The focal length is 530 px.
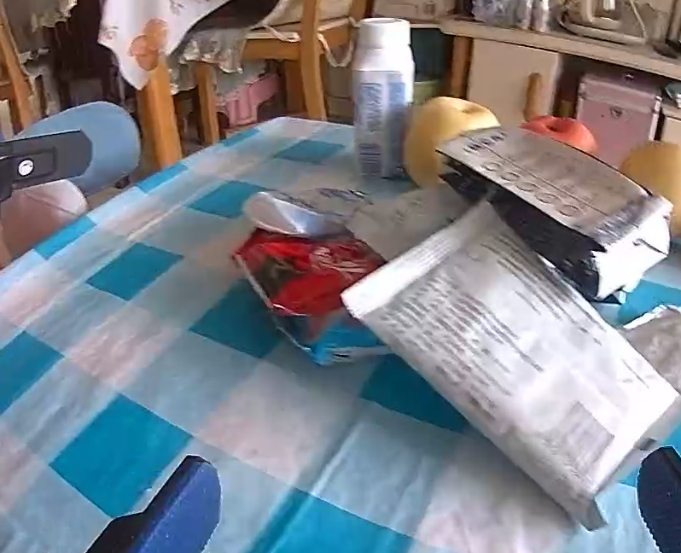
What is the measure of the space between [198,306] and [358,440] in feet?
0.462

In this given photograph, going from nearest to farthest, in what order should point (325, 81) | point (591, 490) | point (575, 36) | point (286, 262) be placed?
point (591, 490), point (286, 262), point (575, 36), point (325, 81)

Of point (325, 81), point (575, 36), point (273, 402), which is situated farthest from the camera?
point (325, 81)

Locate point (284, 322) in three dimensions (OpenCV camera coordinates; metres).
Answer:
(-0.027, 0.022, 0.250)

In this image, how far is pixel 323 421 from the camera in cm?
23.5

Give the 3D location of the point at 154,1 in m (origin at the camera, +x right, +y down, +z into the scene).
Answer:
(-0.532, -0.743, 1.222)

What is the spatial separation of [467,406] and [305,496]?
0.250 ft

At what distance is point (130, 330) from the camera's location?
29.8 centimetres

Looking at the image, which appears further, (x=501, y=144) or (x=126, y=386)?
(x=501, y=144)

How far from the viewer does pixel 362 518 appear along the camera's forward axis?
0.192m

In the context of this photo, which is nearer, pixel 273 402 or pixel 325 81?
pixel 273 402

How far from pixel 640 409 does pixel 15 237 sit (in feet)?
1.957

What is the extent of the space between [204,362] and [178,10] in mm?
1335

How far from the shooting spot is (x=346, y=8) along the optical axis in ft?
5.063

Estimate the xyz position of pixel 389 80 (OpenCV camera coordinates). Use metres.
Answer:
(0.035, -0.155, 0.394)

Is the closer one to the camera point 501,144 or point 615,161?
point 501,144

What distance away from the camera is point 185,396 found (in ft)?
0.828

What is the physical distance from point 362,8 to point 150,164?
828 millimetres

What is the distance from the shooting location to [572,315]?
21.8 centimetres

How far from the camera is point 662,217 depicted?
0.209m

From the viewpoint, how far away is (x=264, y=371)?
26.3 centimetres

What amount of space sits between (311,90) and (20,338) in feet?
4.154

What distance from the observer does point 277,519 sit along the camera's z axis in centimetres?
19.4
